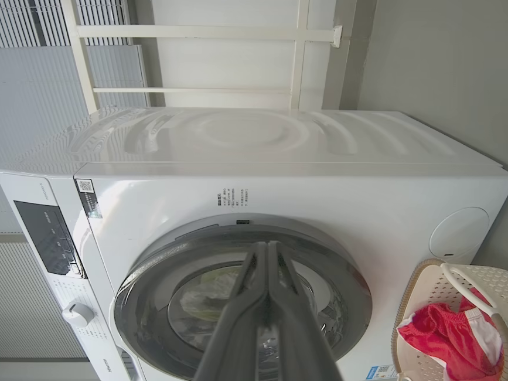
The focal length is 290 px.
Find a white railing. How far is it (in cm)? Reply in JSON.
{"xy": [299, 35], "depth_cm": 110.1}
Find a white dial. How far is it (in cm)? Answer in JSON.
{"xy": [78, 313], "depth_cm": 58.7}
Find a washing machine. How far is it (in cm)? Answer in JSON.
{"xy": [148, 194], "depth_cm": 43.6}
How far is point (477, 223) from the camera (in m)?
0.492
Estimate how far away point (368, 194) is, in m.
0.445
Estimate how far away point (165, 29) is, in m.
1.053
